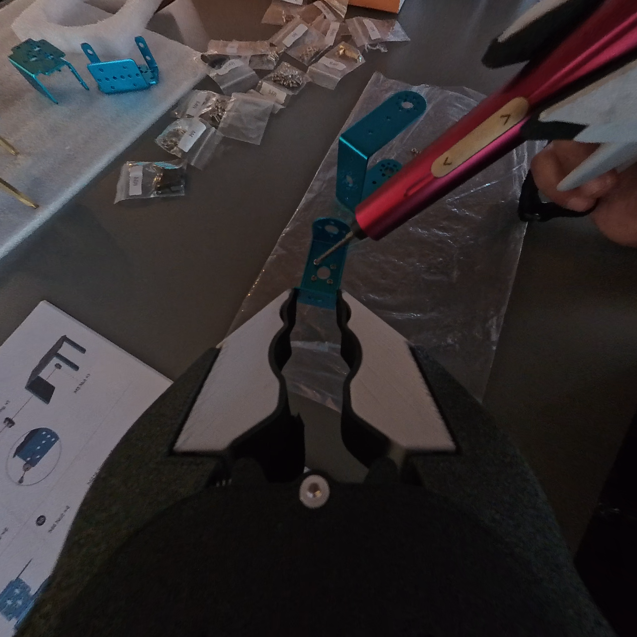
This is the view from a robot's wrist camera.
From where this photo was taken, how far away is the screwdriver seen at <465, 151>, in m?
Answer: 0.093 meters, roughly.
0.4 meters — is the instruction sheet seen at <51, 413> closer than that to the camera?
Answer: yep
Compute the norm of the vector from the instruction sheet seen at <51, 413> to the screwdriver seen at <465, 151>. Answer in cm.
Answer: roughly 27.1 centimeters
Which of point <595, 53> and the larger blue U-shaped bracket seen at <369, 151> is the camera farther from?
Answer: The larger blue U-shaped bracket seen at <369, 151>, I'd say.
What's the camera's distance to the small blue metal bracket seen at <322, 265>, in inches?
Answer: Estimated at 6.1 inches.
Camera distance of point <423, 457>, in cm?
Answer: Maybe 6.2 centimeters.
